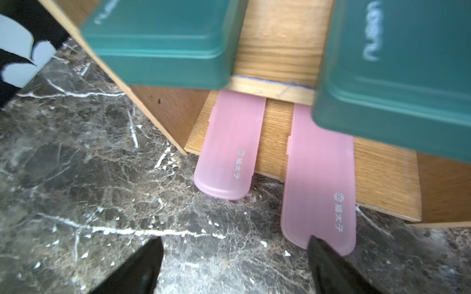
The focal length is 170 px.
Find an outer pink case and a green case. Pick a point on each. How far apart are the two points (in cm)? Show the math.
Outer pink case: at (224, 169), depth: about 20.9 cm
Green case: at (164, 43), depth: about 7.1 cm
Difference in the image plane: about 6.9 cm
Depth difference = 20.9 - 7.1 = 13.8 cm
Distance = sqrt(difference in the image plane^2 + depth difference^2) = sqrt(6.9^2 + 13.8^2) = 15.4 cm
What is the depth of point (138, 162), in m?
0.279
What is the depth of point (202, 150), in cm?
22.2
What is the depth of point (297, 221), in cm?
18.4
